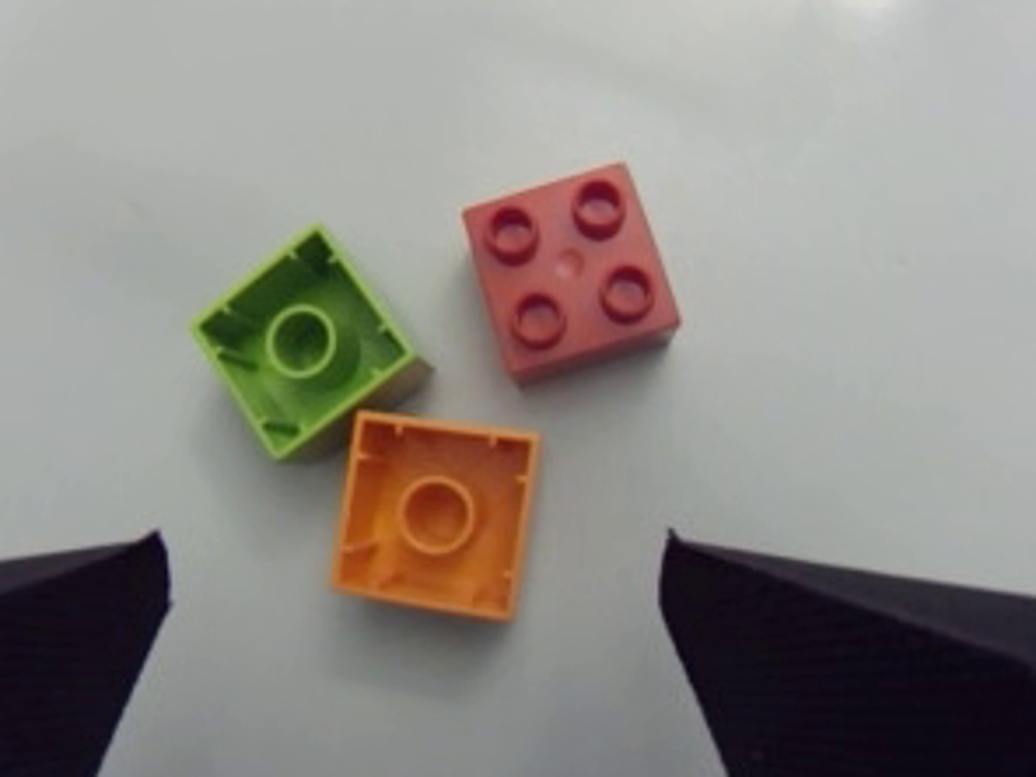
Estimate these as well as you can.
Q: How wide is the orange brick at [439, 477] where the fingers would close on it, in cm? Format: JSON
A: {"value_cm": 3.1}
